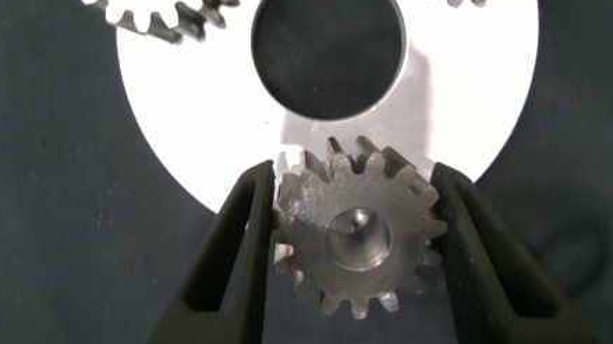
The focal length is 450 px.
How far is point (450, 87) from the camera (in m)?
0.154
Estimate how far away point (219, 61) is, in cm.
15.2
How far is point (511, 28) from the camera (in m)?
0.150
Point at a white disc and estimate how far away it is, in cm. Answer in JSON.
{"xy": [216, 124], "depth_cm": 15.7}
